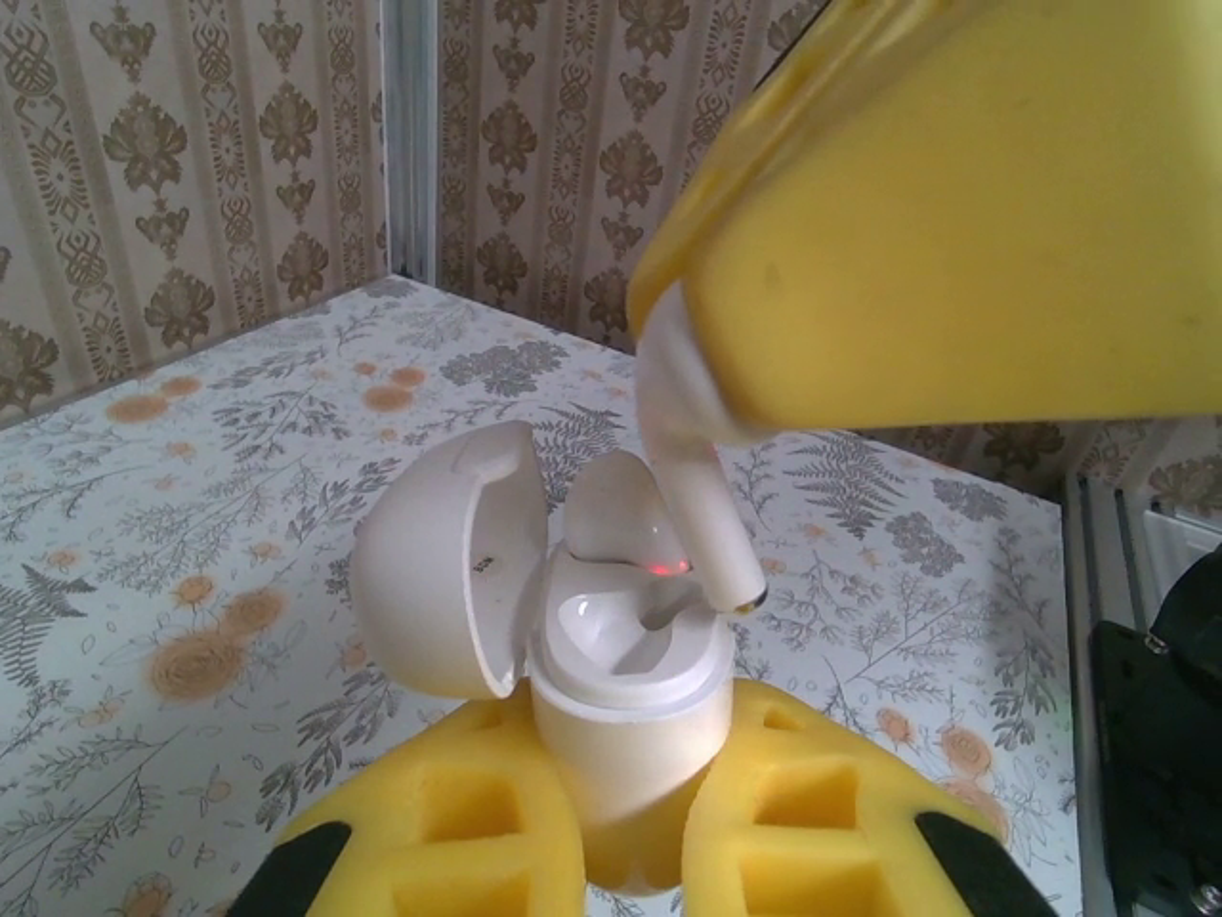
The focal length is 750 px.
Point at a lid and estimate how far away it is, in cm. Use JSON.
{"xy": [451, 545], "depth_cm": 6.5}
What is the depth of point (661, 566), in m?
0.085
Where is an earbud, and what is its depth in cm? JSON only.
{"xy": [617, 524], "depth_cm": 8.7}
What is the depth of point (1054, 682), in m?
0.453
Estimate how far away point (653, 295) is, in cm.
6.7
